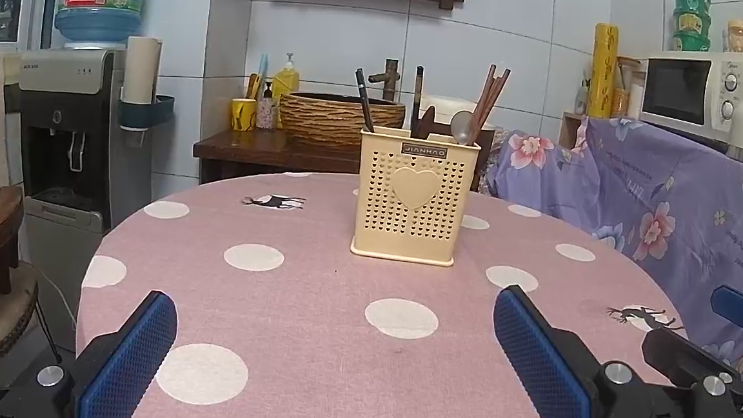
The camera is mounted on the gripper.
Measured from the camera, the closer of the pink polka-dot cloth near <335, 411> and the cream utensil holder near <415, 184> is the pink polka-dot cloth.
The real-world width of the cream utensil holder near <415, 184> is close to 13.1 cm.
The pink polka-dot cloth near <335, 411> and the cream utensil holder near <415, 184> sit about 28.5 cm from each other.
